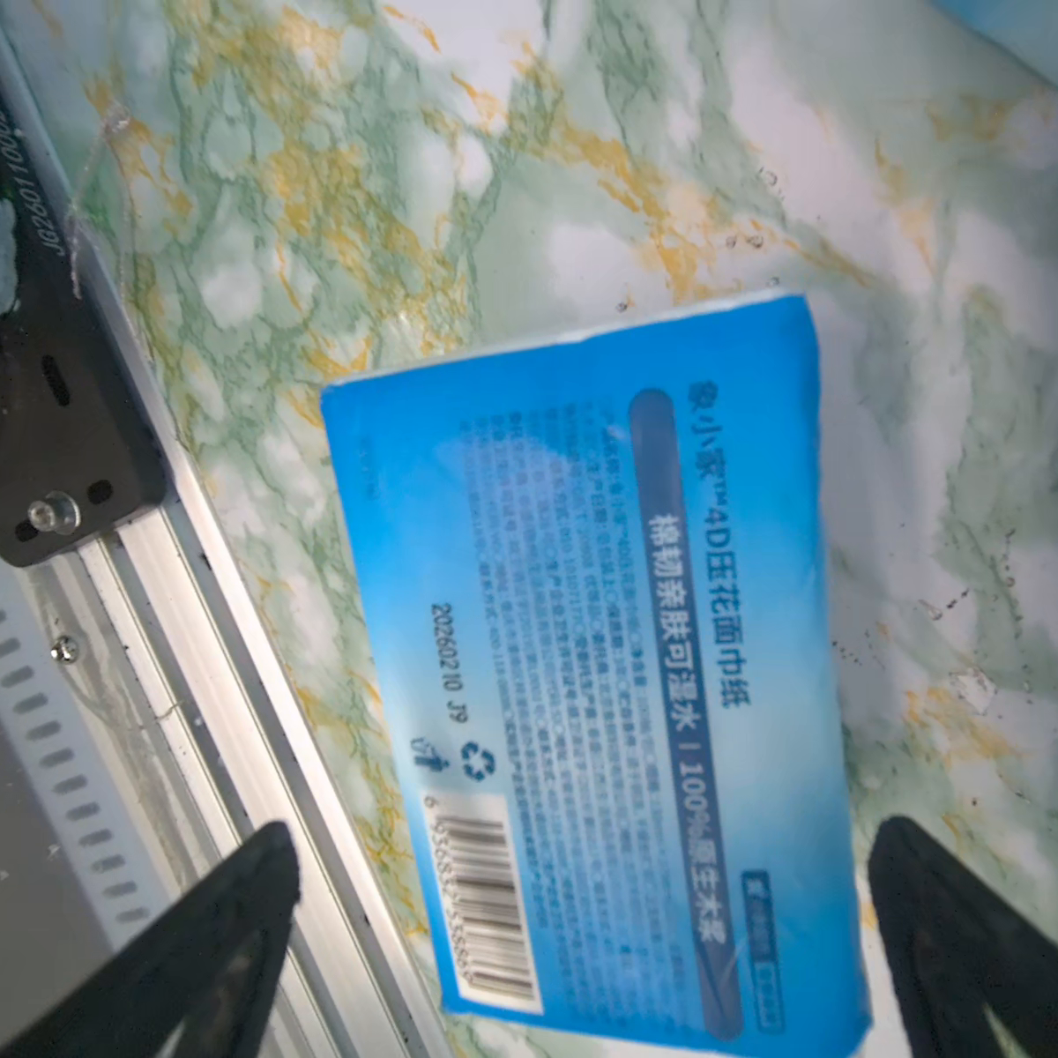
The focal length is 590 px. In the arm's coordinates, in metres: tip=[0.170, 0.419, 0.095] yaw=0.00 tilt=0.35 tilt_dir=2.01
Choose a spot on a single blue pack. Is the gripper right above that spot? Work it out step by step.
Single blue pack: at (587, 643)
Where the gripper would land: (592, 762)
Error right in the picture ≈ -0.001 m
Error up in the picture ≈ 0.024 m
Picture right, in the arm's axes = (cos(yaw), sin(yaw)) = (cos(0.00), sin(0.00)) = (1.000, 0.000)
Picture up, in the arm's axes = (-sin(yaw), cos(yaw)) = (0.000, 1.000)
Move = error right × picture right + error up × picture up = -0.001 × (1.000, 0.000) + 0.024 × (0.000, 1.000) = (-0.001, 0.024) m
Goal = tip + move = (0.170, 0.419) + (-0.001, 0.024) = (0.169, 0.443) m
Length of the move = √((-0.001)² + 0.024²) = 0.024 m
Lined up (within 0.02 m)? 0.024 ≥ 0.02, so no
